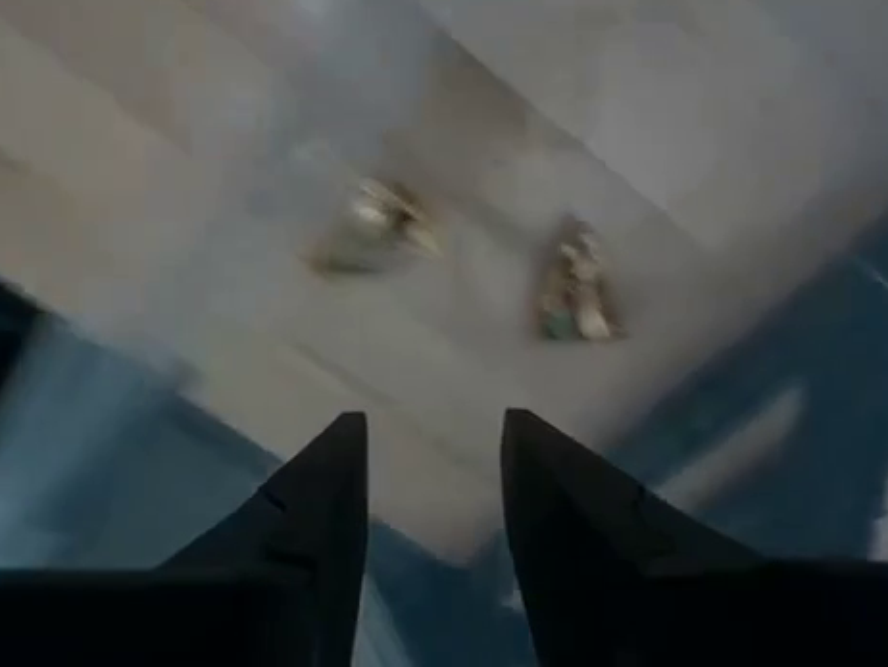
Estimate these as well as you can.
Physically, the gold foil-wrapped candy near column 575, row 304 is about 3.9 cm in length.
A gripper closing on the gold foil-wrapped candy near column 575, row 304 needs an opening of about 2.6 cm.
